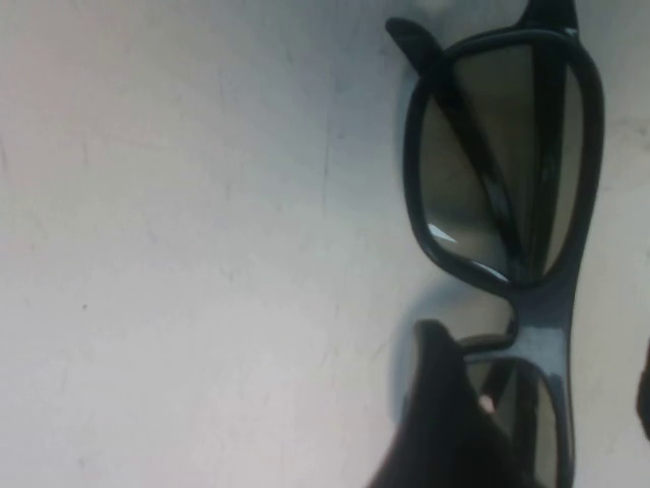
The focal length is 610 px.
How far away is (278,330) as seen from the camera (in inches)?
6.62

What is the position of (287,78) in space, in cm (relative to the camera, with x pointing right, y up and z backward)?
(-0.7, 4.2, -15.0)

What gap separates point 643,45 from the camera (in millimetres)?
156

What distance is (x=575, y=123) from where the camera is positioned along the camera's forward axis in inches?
6.11

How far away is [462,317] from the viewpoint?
17.2 centimetres

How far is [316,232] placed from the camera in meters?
0.161

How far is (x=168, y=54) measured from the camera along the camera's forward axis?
0.146 meters

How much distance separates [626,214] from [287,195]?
0.092m

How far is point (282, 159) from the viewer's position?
0.155 metres

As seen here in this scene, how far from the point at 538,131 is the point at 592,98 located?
15mm

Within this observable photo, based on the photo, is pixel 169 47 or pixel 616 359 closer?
pixel 169 47

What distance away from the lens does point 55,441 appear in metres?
0.171

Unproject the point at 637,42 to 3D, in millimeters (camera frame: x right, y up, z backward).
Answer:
(81, 53, -155)

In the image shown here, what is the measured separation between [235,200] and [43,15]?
0.199 ft

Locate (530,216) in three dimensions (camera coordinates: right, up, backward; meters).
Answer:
(0.056, 0.009, -0.161)

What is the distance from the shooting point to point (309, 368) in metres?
0.172

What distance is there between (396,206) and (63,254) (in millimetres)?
87

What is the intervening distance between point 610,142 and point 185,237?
4.49 inches

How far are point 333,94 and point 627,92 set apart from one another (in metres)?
0.076
